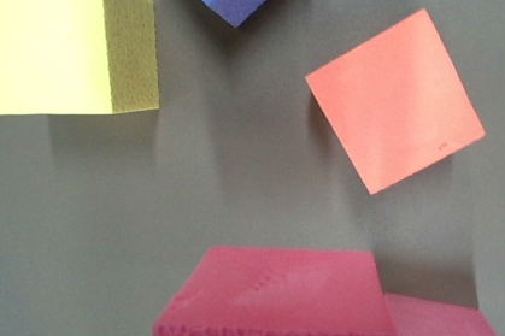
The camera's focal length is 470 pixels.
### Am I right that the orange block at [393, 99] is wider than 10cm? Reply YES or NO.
NO.

